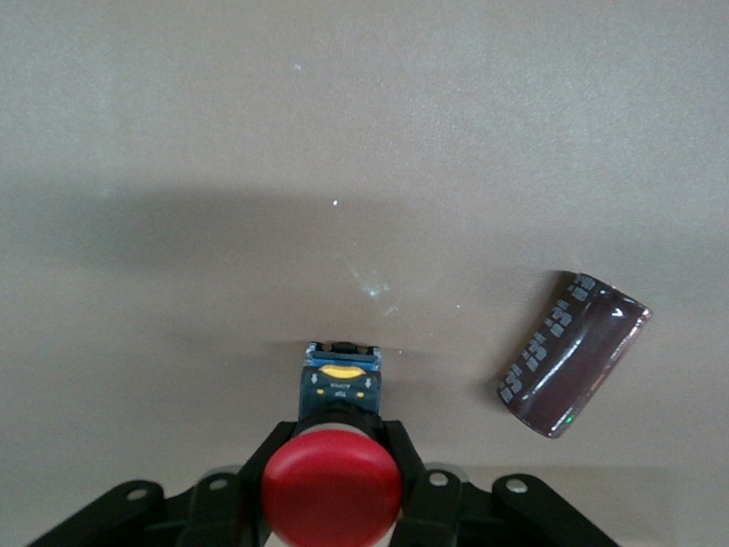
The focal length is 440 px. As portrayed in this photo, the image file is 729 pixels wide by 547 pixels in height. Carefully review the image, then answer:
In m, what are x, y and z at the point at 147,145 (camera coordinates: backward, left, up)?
(-0.165, 0.083, 0.050)

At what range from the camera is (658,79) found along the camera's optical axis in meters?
0.164

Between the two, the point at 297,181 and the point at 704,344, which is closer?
the point at 297,181

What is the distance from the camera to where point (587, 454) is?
0.202 meters

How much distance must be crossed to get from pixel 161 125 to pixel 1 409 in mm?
142

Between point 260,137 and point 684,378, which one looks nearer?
point 260,137

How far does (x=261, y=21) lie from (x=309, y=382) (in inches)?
5.06

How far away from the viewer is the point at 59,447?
7.64 inches

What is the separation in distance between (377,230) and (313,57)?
68mm

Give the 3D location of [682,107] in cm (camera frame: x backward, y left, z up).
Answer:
(-16.7, -12.0, 6.5)

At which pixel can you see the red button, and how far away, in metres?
[332, 489], 0.117 metres

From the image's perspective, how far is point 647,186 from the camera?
17.4cm

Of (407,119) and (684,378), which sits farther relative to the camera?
(684,378)

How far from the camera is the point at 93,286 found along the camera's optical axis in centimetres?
17.7

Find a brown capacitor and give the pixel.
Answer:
(572, 354)

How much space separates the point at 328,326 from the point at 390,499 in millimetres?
80

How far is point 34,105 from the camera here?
161 millimetres

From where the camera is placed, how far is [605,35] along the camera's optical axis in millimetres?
160

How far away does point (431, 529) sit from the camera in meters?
0.089
